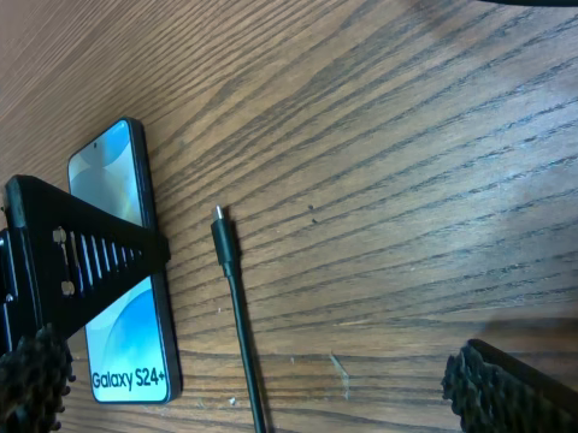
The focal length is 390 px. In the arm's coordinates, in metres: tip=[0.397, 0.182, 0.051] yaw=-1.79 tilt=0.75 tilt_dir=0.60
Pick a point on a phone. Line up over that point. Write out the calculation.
Phone: at (130, 332)
Spot straight below the gripper: (363, 316)
Offset right in the picture ~ -0.129 m
Offset up in the picture ~ -0.024 m
Picture right, in the arm's axes = (cos(yaw), sin(yaw)) = (cos(-1.79), sin(-1.79)) = (-0.217, -0.976)
Picture up, in the arm's axes = (-sin(yaw), cos(yaw)) = (0.976, -0.217)
Move = offset right * picture right + offset up * picture up = -0.129 * (-0.217, -0.976) + (-0.024) * (0.976, -0.217) = (0.005, 0.131) m
Goal = tip + move = (0.397, 0.182) + (0.005, 0.131) = (0.402, 0.313) m
Length of the move = sqrt(0.005**2 + 0.131**2) = 0.131 m
Lined up to begin with (within 0.02 m)? 0.131 >= 0.02, so no
